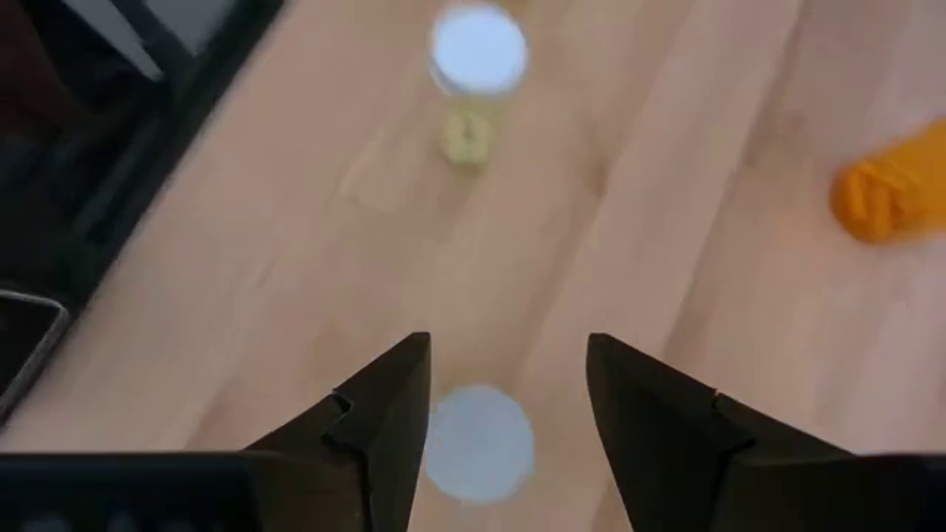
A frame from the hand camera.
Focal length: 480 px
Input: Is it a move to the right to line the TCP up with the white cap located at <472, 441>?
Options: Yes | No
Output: No
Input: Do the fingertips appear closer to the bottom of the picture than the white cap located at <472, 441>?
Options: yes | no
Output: no
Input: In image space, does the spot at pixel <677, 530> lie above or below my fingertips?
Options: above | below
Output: below
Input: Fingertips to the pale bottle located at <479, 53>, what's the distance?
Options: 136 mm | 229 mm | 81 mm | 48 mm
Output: 81 mm
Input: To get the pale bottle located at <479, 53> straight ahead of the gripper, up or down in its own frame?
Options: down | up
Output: up
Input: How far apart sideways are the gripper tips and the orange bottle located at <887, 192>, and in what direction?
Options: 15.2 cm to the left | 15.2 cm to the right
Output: 15.2 cm to the right
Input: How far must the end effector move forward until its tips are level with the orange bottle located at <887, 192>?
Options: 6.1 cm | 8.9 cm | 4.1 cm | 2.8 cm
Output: 8.9 cm
